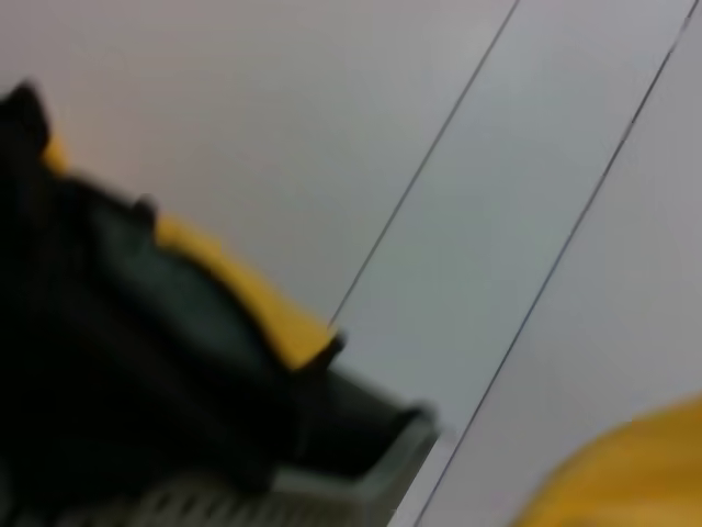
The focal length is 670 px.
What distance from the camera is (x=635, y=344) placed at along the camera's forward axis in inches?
32.09

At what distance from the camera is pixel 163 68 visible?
0.412 meters

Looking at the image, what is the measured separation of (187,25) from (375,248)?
264 millimetres

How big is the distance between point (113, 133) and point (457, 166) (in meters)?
0.346

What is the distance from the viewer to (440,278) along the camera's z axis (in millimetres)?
686

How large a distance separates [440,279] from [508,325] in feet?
0.594

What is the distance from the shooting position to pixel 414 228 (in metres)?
0.632

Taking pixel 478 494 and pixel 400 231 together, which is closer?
pixel 400 231

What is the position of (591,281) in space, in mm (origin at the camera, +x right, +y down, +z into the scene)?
(313, 19, 848)

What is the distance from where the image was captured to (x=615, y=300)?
0.834m

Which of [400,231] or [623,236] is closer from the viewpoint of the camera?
[400,231]

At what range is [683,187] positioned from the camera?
84.3cm

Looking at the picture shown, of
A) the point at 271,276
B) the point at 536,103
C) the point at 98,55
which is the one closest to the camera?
the point at 98,55

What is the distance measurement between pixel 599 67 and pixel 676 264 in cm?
26.0

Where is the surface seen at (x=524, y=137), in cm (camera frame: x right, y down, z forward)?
(19.0, -13.5, 70.4)

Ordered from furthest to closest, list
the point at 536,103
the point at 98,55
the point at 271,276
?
1. the point at 536,103
2. the point at 271,276
3. the point at 98,55

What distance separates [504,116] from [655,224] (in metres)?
0.305

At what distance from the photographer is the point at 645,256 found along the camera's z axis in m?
0.837

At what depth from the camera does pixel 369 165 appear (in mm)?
563

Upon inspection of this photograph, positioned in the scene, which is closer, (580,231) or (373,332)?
(373,332)

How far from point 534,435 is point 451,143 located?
0.399 metres

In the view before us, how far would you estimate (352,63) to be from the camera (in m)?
0.513

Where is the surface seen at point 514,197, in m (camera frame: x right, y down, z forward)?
(0.187, -0.076, 0.732)
